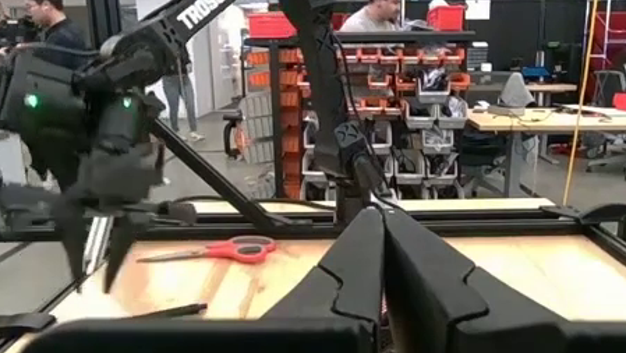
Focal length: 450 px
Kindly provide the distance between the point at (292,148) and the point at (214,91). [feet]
9.4 ft
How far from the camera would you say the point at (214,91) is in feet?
16.7 ft
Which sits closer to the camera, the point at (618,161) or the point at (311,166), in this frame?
the point at (311,166)
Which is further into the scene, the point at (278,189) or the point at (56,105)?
the point at (278,189)
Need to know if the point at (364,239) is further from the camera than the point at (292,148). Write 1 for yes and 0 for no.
0
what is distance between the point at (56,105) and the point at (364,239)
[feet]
1.5 ft
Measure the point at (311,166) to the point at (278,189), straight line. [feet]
1.0 ft
